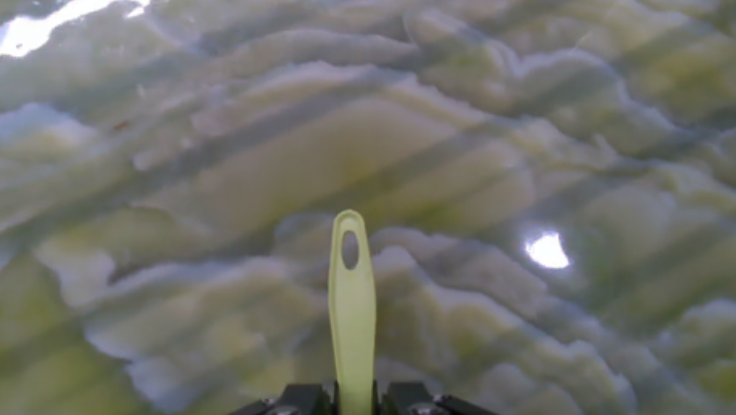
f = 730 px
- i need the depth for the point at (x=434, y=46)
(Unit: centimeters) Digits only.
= 30.5
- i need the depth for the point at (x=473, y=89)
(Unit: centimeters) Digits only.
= 30.4
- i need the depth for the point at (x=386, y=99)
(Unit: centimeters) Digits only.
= 29.9
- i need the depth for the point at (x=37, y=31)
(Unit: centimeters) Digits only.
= 28.6
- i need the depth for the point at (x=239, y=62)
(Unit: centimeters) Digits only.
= 29.4
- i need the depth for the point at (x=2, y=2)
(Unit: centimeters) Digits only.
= 28.6
